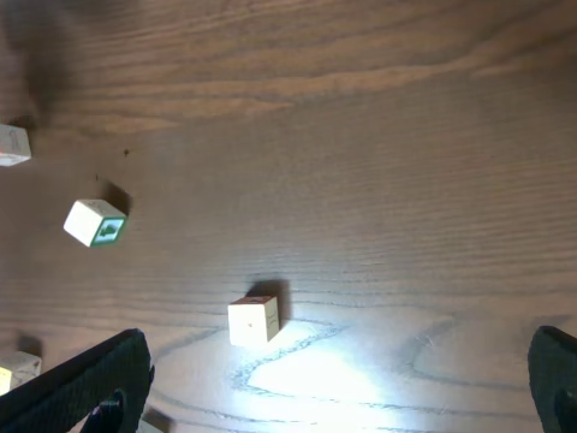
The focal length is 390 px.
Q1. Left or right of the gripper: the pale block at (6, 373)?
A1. left

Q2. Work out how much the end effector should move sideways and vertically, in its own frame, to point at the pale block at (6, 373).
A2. left by 292 mm; down by 200 mm

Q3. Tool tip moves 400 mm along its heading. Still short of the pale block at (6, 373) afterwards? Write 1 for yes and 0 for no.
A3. 0

